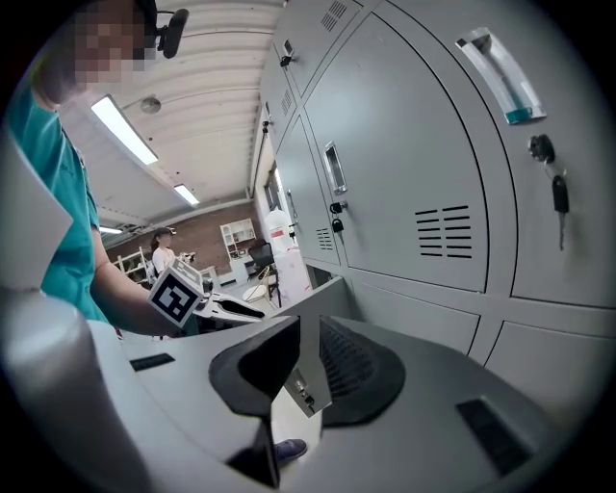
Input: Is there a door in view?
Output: Yep
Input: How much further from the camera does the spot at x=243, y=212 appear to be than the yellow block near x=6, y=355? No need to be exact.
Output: I can't tell, because I don't see any yellow block.
